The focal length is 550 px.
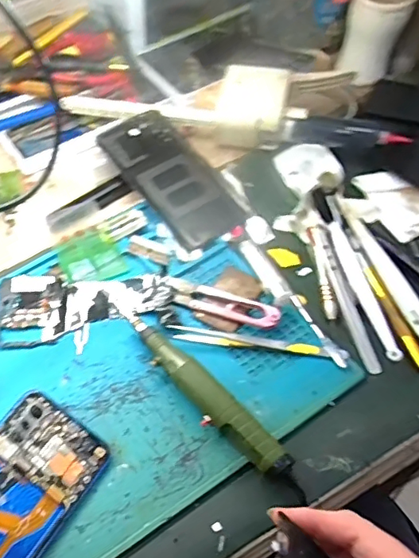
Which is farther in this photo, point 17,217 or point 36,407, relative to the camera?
point 17,217

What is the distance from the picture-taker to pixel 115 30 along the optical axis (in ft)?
2.115

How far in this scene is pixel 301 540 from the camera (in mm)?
291

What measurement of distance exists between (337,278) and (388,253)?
5.2 centimetres

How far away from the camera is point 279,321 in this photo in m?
0.440

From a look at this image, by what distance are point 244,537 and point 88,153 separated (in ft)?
1.347

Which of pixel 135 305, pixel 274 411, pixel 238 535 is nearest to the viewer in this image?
pixel 238 535

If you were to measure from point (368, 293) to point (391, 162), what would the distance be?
0.620 ft

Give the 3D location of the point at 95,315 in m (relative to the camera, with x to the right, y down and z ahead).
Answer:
(-0.093, 0.031, 0.437)

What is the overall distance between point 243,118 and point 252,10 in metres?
0.209

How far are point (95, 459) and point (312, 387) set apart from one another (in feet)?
0.550

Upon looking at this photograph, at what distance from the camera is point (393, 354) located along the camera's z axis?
423 mm

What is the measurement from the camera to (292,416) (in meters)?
0.398

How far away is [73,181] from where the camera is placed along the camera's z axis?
0.543 metres

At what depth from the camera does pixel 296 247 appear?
1.653ft

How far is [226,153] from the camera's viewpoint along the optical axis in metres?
0.582

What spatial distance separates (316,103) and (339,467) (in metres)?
0.388

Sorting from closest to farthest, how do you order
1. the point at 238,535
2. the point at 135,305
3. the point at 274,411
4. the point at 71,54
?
the point at 238,535 → the point at 274,411 → the point at 135,305 → the point at 71,54

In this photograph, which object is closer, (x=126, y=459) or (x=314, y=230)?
(x=126, y=459)

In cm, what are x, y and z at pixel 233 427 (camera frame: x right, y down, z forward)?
(1.6, 10.0, 36.4)

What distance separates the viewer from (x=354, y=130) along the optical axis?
0.556 metres

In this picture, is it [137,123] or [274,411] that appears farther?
[137,123]

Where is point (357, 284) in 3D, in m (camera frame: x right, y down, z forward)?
(0.113, 0.008, 0.460)
